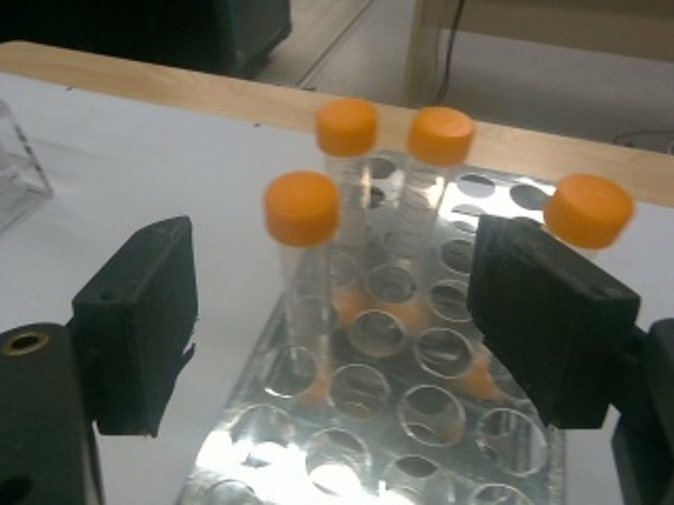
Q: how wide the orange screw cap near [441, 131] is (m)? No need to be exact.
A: 0.02
